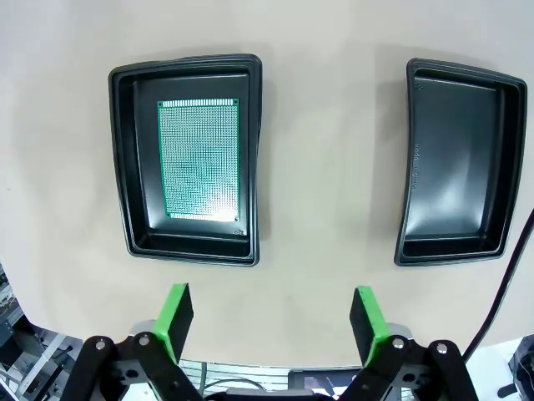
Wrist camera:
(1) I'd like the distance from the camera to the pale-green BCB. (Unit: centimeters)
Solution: ~27.9cm
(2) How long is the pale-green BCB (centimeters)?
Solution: ~11.9cm
